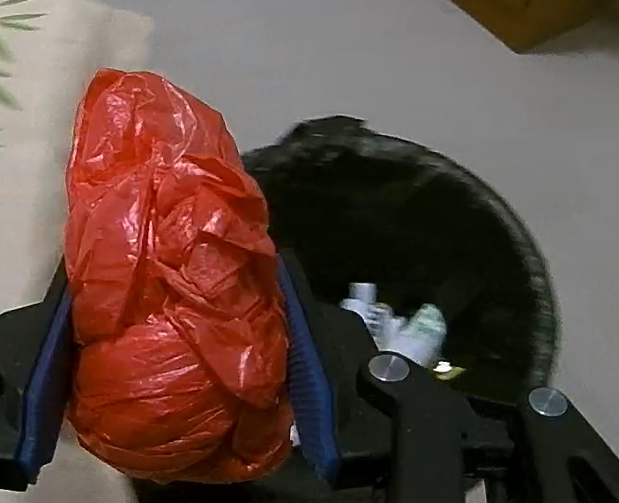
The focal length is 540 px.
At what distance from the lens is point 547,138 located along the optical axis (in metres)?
1.110

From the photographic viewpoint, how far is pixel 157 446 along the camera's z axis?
0.086m

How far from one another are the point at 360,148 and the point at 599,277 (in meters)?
0.780

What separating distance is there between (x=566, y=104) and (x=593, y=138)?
116 millimetres

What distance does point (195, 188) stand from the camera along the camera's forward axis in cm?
9.5

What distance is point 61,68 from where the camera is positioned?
0.219 meters

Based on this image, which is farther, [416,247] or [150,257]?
[416,247]

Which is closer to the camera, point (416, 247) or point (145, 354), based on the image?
point (145, 354)

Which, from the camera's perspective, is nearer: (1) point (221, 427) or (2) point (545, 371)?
(1) point (221, 427)

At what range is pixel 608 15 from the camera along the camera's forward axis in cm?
143.4

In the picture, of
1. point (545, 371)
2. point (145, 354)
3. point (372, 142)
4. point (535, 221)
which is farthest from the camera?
point (535, 221)

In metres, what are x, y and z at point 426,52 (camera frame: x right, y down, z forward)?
(0.293, -0.453, 1.219)

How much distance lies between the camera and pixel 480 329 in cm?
35.7

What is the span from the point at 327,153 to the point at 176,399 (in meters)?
0.289

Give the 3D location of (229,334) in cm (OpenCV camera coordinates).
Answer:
(-1.3, 1.4, 9.1)

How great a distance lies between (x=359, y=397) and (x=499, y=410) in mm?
23

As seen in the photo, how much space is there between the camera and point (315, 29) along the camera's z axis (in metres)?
1.224

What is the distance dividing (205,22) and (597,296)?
1050 mm

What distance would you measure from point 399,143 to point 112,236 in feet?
0.970

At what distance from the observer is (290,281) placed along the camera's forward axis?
0.107 m

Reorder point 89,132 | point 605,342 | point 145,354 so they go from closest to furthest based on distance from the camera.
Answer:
point 145,354 → point 89,132 → point 605,342

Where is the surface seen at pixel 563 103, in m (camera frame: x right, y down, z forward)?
(0.627, -0.312, 1.181)

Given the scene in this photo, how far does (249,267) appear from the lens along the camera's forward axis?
0.316 ft
